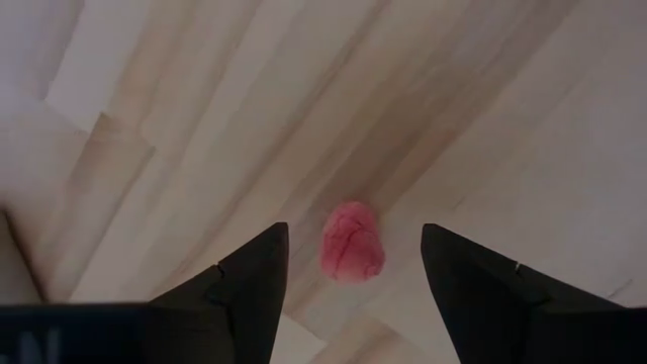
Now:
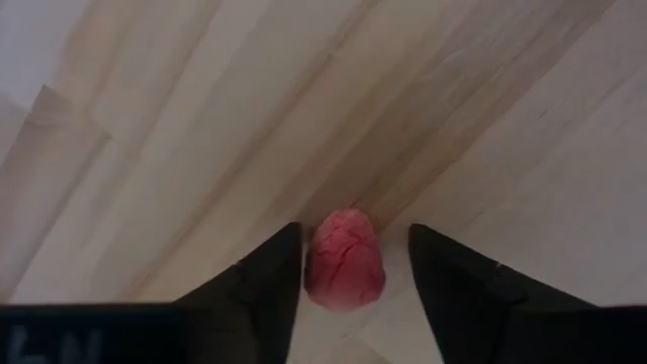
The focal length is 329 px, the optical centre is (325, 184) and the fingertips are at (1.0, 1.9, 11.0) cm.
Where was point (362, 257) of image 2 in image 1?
[365, 240]
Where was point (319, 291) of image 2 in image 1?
[331, 268]
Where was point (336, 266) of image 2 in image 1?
[342, 247]
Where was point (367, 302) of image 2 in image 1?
[370, 277]
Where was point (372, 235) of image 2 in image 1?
[372, 222]
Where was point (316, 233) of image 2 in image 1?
[327, 220]
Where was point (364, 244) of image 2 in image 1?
[365, 229]
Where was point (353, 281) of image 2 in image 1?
[357, 260]
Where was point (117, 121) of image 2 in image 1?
[162, 135]
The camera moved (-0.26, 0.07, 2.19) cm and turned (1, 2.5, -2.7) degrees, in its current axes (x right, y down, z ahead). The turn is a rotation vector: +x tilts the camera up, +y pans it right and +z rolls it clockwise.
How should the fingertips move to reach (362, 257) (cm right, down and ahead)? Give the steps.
Same point in image 1: (365, 240)
Lens distortion: small
Corrected for the turn = (365, 240) rotated by (-1, -2.5, 2.7) degrees = (348, 247)
Shift in x = 348 - 362 = -14 px
Pixels from centre = 348 - 325 = 23 px
Depth = (focal length * move right - pixels from centre * move ahead) / shift = (329 * (-0.26) - 23 * 2.19) / (-14) = (-85.54 - 50.37) / (-14) = -135.91 / (-14) = 9.7 cm
Right of the camera = (x - centre x) * depth / focal length = (362 - 325) * 9.7 / 329 = 1.1 cm
Down from the camera = (y - centre y) * depth / focal length = (257 - 184) * 9.7 / 329 = 2.2 cm
From the fingertips = (right, down, depth) - fingertips = (1.1, 2.2, 9.7) - (1.0, 1.9, 11.0) = (0.1, 0.3, -1.3) cm
Would closing now pinch that exact spot? yes
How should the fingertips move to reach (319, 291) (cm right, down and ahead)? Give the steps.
Same point in image 1: (331, 268)
Lens distortion: small
Corrected for the turn = (331, 268) rotated by (-1, -2.5, 2.7) degrees = (313, 274)
Shift in y = 274 - 291 = -17 px
Pixels from centre = 274 - 184 = 90 px
Depth = (focal length * move down - pixels from centre * move ahead) / shift = (329 * 0.07 - 90 * 2.19) / (-17) = (23.03 - 197.1) / (-17) = -174.07 / (-17) = 10.2 cm
Right of the camera = (x - centre x) * depth / focal length = (319 - 325) * 10.2 / 329 = -0.2 cm
Down from the camera = (y - centre y) * depth / focal length = (291 - 184) * 10.2 / 329 = 3.3 cm
From the fingertips = (right, down, depth) - fingertips = (-0.2, 3.3, 10.2) - (1.0, 1.9, 11.0) = (-1.2, 1.4, -0.8) cm
Would closing now pinch that exact spot? maybe
